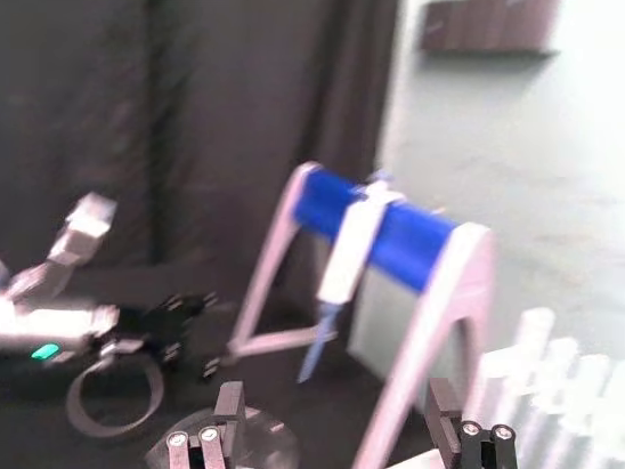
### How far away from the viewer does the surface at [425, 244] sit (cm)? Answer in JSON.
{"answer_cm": 41.0}

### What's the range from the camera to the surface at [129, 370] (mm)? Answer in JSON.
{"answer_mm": 560}

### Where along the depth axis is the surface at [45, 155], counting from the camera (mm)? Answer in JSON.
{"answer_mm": 736}

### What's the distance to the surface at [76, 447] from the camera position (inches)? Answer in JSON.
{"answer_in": 17.0}

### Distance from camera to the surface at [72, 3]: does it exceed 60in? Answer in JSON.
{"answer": false}

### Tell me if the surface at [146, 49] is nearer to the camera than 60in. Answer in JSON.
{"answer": true}

